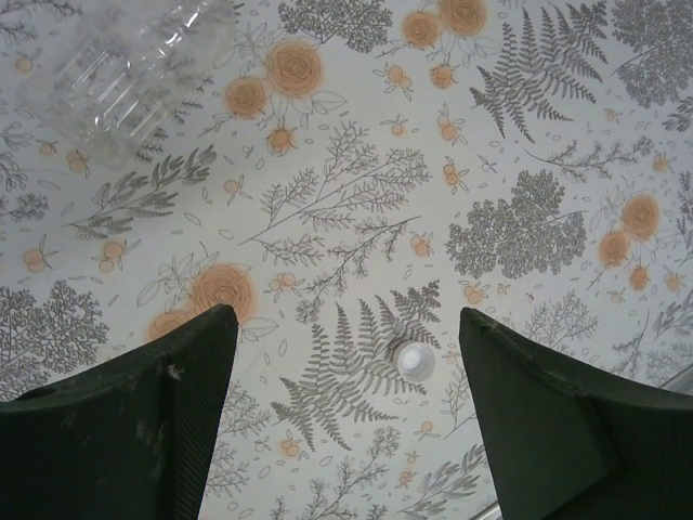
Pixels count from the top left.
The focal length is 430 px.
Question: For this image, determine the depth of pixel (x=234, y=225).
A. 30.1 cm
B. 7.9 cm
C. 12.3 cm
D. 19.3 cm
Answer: A.

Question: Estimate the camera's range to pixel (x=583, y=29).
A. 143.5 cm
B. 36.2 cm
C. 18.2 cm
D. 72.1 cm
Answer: B.

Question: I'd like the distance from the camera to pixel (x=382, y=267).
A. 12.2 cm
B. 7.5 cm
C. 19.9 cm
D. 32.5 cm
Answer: D.

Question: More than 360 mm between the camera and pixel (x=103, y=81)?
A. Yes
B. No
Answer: B.

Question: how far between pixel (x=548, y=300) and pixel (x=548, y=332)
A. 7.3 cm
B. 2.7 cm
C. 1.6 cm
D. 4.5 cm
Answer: B.

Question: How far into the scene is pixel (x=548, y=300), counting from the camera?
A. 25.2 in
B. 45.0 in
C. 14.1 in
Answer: C.

